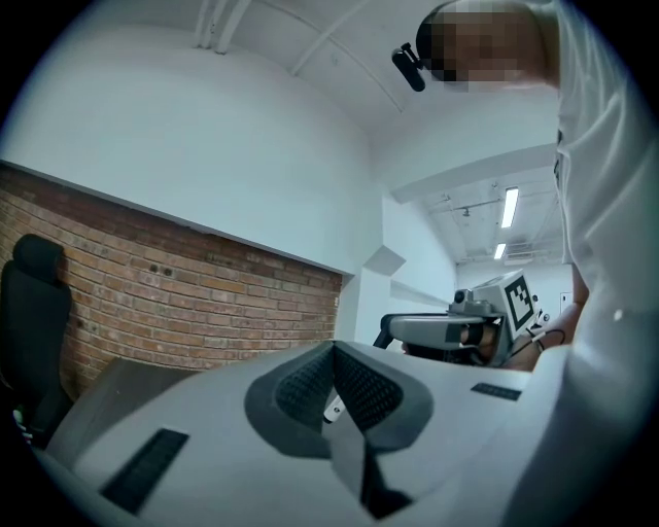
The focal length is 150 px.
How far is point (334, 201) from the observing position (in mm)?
1039

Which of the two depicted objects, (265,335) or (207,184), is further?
(265,335)

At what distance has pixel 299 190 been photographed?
86.2cm

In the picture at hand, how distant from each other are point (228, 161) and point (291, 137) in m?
0.486

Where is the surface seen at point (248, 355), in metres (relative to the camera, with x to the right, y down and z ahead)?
(-0.437, 0.498, 0.716)

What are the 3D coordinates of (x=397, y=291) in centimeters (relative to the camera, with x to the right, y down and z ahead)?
(82.9, 33.8, 177.8)

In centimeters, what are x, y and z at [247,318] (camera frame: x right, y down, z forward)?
(-43.4, 29.1, 74.6)

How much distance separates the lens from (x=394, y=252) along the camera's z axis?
1.088 metres

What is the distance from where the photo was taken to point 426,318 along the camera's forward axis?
0.470 ft

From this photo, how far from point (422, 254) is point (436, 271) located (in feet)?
2.563

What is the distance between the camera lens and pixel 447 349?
127mm

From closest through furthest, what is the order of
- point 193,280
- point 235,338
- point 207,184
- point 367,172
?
point 207,184, point 193,280, point 235,338, point 367,172

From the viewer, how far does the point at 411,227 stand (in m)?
1.947

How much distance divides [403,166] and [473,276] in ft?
17.171

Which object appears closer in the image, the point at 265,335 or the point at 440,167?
the point at 265,335

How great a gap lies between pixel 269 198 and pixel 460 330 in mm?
866

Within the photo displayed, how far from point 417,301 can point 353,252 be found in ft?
5.634

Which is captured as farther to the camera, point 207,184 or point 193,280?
point 193,280

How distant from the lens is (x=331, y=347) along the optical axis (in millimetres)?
102

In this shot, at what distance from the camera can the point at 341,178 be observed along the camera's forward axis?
1.112m

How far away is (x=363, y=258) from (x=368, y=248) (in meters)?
0.079

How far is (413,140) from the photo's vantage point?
108.5 centimetres

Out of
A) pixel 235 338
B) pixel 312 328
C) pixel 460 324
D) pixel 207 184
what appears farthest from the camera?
pixel 312 328
